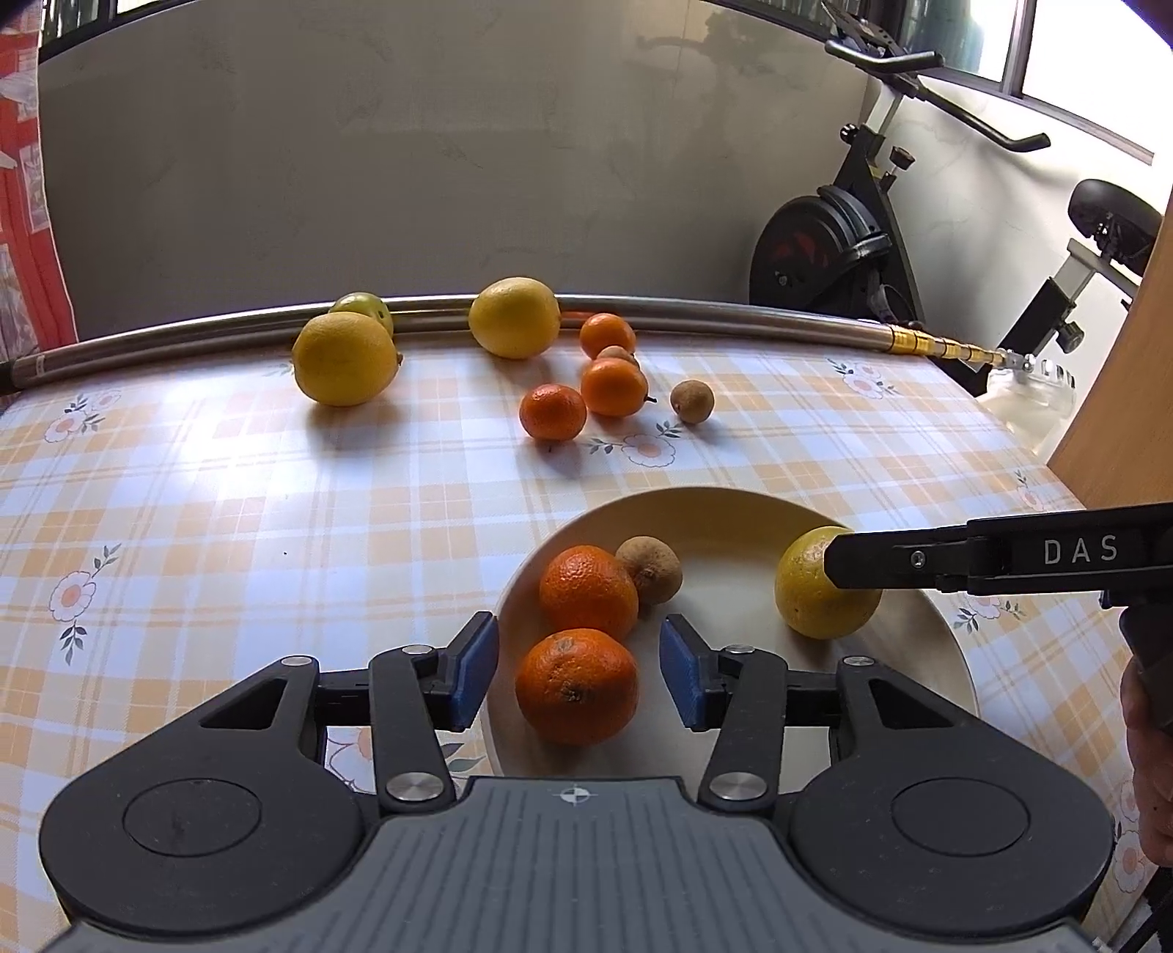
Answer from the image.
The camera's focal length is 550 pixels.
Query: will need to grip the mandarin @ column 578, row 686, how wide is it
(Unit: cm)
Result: around 3.8 cm
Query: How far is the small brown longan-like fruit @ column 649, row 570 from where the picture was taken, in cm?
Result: around 21.0 cm
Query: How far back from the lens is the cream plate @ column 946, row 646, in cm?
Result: around 19.2 cm
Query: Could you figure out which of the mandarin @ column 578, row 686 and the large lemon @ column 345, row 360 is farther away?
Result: the large lemon
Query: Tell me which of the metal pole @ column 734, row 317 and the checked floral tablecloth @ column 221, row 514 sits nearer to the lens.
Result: the checked floral tablecloth
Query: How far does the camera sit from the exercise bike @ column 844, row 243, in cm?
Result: around 101.9 cm
